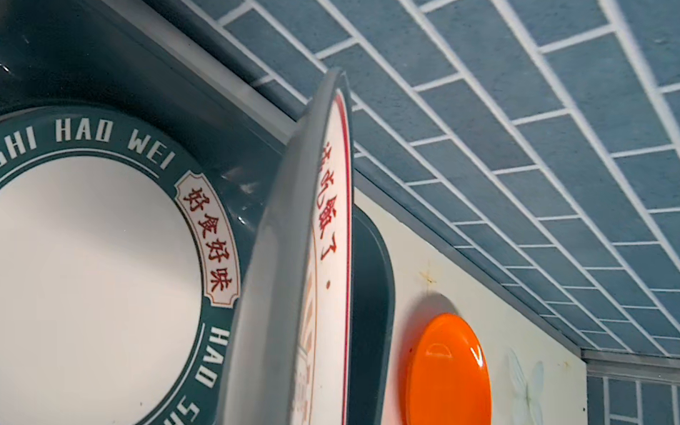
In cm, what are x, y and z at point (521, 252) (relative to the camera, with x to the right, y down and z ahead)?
(19.3, 4.0, 60.8)

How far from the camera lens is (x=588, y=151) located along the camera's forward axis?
16.02 inches

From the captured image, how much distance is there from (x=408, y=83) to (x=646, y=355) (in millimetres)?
710

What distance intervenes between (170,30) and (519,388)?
59.1 centimetres

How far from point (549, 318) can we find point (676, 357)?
188 millimetres

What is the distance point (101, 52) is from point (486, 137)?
30.2cm

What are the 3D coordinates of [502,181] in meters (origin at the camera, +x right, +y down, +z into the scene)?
(0.136, -0.027, 0.470)

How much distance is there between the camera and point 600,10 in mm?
285

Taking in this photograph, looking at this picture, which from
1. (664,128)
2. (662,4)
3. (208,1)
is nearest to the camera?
(662,4)

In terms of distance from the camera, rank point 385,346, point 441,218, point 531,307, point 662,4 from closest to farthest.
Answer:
point 662,4 < point 385,346 < point 441,218 < point 531,307

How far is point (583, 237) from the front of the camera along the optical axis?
541 millimetres

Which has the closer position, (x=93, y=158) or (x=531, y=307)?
(x=93, y=158)

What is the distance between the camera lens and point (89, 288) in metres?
0.21

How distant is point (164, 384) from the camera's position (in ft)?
0.79

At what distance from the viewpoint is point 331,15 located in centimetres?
30.9

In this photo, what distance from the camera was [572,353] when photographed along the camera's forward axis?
2.922ft

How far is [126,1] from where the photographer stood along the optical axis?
0.977ft

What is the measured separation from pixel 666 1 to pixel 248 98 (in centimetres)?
24.9

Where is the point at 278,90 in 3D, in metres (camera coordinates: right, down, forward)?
(-0.053, -0.094, 0.394)

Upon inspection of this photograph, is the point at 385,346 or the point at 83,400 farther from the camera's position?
the point at 385,346

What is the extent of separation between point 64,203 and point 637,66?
0.33m

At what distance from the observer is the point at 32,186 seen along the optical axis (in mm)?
195

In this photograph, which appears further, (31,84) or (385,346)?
(385,346)
